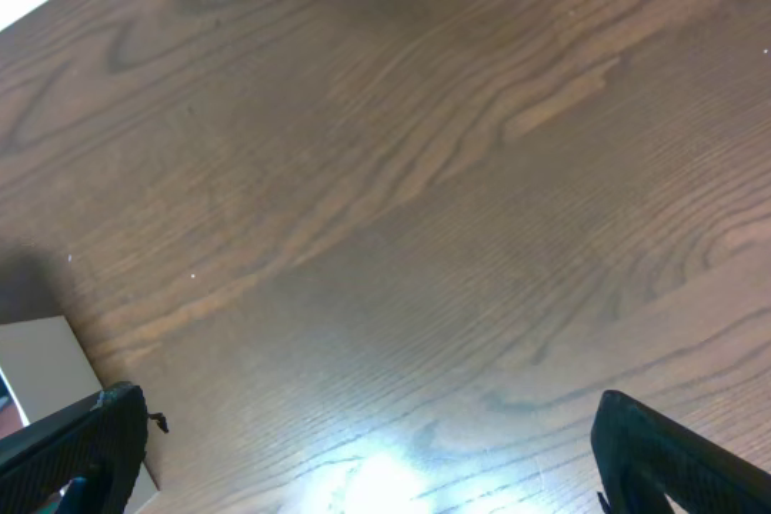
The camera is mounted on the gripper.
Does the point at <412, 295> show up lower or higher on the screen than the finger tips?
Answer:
higher
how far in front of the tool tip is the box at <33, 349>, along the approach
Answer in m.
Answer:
0.243 metres
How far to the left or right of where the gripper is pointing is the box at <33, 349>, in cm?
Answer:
left 27.8 centimetres
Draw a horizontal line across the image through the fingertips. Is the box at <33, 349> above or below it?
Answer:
above
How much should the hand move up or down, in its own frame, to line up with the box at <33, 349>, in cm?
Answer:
down 16.0 centimetres
